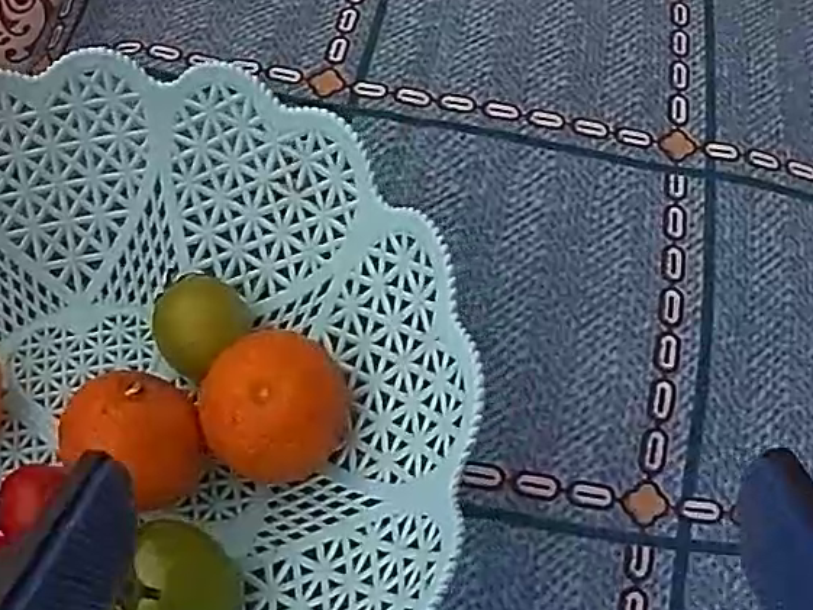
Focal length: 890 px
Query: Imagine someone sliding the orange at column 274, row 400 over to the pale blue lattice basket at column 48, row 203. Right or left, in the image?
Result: left
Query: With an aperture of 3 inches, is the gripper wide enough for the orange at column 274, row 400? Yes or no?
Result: yes
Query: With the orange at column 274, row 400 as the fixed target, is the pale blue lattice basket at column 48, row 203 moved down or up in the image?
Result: down
